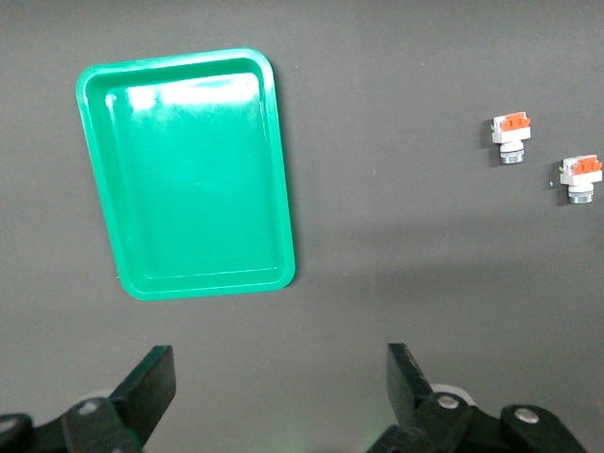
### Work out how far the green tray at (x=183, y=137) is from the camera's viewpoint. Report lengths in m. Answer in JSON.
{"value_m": 0.517}

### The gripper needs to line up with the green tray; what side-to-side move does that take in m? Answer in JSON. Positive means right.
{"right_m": -0.162}

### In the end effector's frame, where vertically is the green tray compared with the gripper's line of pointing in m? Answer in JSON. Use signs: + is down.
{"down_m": -0.163}

